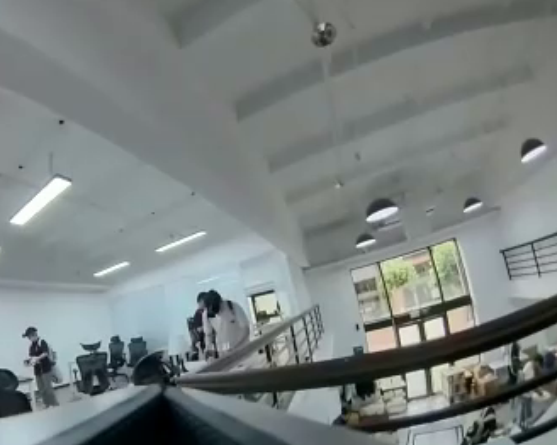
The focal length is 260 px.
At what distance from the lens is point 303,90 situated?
3.423 metres

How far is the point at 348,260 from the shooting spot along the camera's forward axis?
7.088 m

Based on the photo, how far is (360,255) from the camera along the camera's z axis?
7.032 meters

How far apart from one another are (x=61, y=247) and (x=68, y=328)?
2089 millimetres

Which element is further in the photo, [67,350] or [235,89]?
[67,350]

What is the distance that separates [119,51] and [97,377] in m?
4.311

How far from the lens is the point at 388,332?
6.914 metres

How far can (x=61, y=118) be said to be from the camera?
2155 mm

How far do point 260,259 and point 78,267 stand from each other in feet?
15.085

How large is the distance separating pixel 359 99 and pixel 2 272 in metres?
7.457

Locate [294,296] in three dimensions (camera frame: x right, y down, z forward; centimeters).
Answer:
(39.6, 156.6, 558.5)

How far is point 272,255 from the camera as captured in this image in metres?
5.976

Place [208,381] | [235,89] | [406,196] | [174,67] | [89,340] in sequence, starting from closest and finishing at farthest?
[208,381]
[174,67]
[235,89]
[89,340]
[406,196]

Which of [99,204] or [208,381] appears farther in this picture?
[99,204]

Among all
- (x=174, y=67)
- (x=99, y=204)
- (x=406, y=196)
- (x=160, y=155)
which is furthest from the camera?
(x=406, y=196)

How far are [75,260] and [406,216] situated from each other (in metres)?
8.326

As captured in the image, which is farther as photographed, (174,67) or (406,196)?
(406,196)

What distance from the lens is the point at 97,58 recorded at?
0.862m

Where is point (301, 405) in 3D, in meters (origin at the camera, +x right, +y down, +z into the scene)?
(0.384, 1.926, 2.477)

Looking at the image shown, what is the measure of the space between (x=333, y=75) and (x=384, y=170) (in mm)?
3211

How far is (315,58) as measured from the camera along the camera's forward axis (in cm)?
314.9

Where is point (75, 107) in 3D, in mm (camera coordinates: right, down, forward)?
(-788, -530, 817)

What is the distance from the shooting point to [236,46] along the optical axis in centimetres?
259.0
